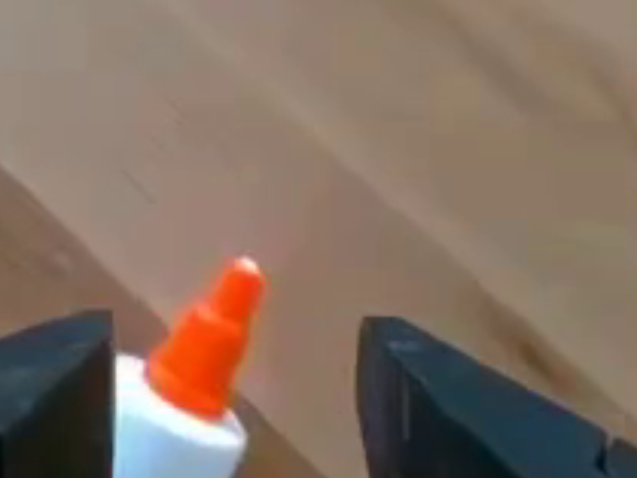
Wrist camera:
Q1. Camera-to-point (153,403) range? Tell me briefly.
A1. It's about 162 mm away.

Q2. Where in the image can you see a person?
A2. This image doesn't seem to have a person in it.

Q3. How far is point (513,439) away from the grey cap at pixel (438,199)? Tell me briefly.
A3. I can't find the grey cap in this picture.

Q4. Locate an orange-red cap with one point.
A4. (187,397)

